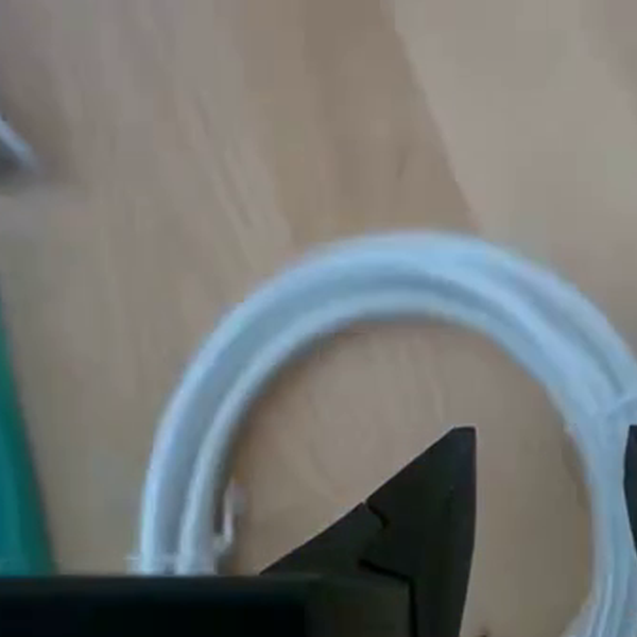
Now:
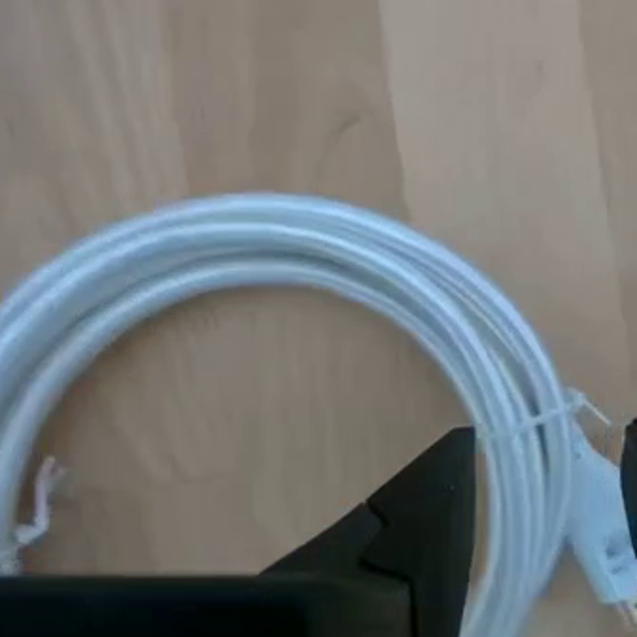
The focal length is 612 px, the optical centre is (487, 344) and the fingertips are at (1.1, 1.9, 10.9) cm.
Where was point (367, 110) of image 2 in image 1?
[421, 143]
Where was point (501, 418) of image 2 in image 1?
[584, 407]
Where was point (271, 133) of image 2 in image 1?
[349, 182]
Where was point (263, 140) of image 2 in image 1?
[343, 184]
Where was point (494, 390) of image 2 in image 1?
[573, 379]
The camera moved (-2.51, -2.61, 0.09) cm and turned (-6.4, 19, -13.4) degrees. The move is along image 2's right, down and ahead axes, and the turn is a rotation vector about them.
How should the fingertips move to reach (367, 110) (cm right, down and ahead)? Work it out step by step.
In image 1: (421, 143)
Lens distortion: small
Corrected for the turn = (421, 143) rotated by (6.4, -19, 13.4) degrees = (259, 6)
Parallax in x = 259 - 367 = -108 px
Pixels from centre = 259 - 487 = -228 px
Depth = (focal length · move right - pixels from centre · move ahead) / parallax = (612 · (-2.51) - (-228) · 0.09) / (-108) = (-1536.12 - (-20.52)) / (-108) = -1515.6 / (-108) = 14.0 cm
Right of the camera = (x - centre x) · depth / focal length = (367 - 487) · 14.0 / 612 = -2.7 cm
Down from the camera = (y - centre y) · depth / focal length = (110 - 344) · 14.0 / 612 = -5.4 cm
From the fingertips = (right, down, depth) - fingertips = (-2.7, -5.4, 14.0) - (1.1, 1.9, 10.9) = (-3.8, -7.3, 3.1) cm
Between the fingers? no
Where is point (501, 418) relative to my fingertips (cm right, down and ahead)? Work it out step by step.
In image 1: (584, 407)
Lens distortion: small
Corrected for the turn = (584, 407) rotated by (6.4, -19, 13.4) degrees = (372, 335)
Parallax in x = 372 - 501 = -129 px
Pixels from centre = 372 - 487 = -115 px
Depth = (focal length · move right - pixels from centre · move ahead) / parallax = (612 · (-2.51) - (-115) · 0.09) / (-129) = (-1536.12 - (-10.35)) / (-129) = -1525.77 / (-129) = 11.8 cm
Right of the camera = (x - centre x) · depth / focal length = (501 - 487) · 11.8 / 612 = 0.3 cm
Down from the camera = (y - centre y) · depth / focal length = (418 - 344) · 11.8 / 612 = 1.4 cm
From the fingertips = (right, down, depth) - fingertips = (0.3, 1.4, 11.8) - (1.1, 1.9, 10.9) = (-0.8, -0.5, 0.9) cm
Between the fingers? maybe
